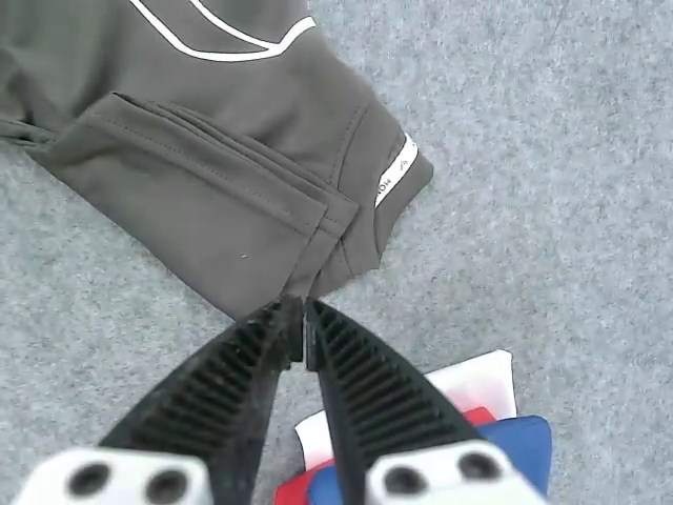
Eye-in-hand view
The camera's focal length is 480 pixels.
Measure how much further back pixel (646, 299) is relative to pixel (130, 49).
around 4.5 inches
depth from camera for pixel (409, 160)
around 10.5 inches
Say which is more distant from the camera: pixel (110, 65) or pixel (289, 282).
pixel (289, 282)
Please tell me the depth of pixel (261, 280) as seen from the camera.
around 10.2 inches
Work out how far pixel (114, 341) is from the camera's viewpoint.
around 9.8 inches
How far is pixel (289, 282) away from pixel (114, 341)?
around 3.8 inches
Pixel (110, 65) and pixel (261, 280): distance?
around 5.0 inches
